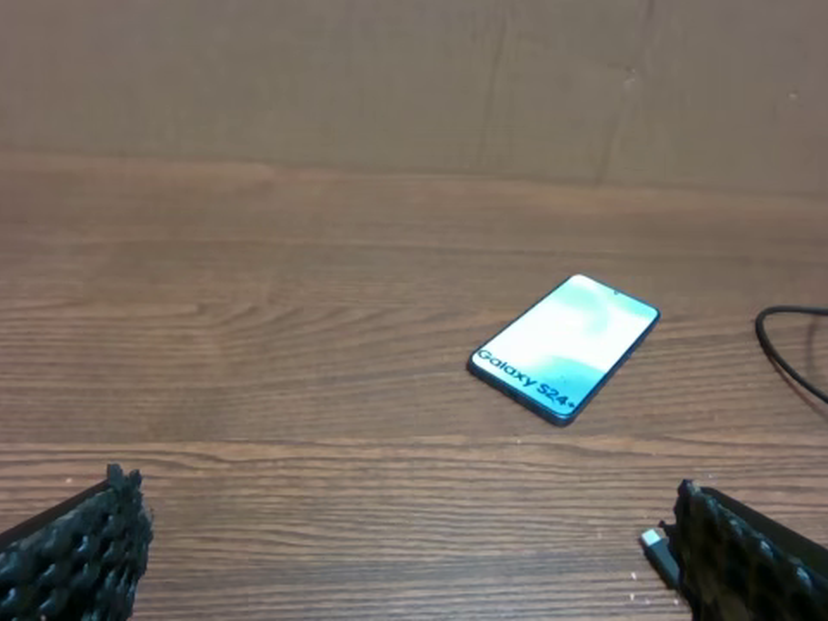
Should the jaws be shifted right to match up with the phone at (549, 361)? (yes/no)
Yes
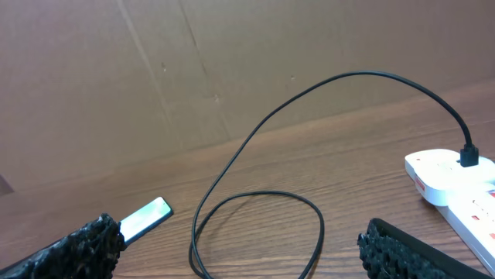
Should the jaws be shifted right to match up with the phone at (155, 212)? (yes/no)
No
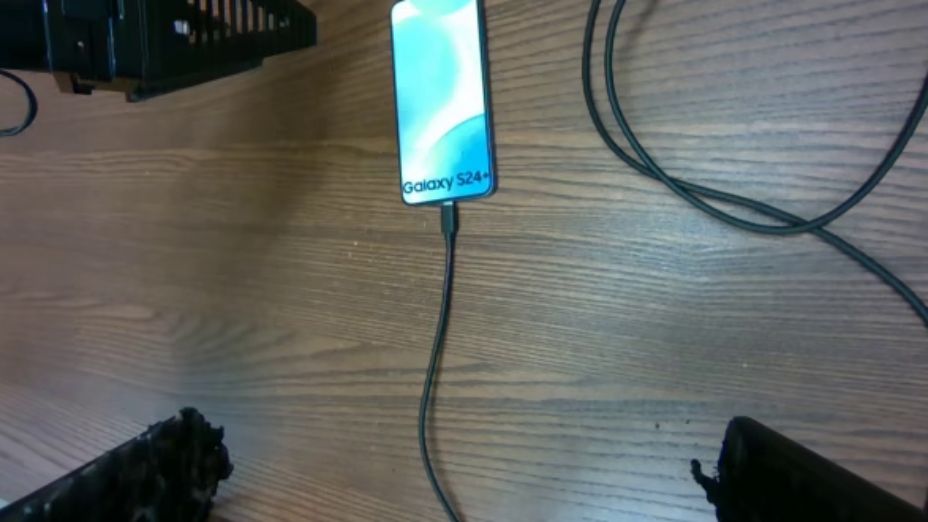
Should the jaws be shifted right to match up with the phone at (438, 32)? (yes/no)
No
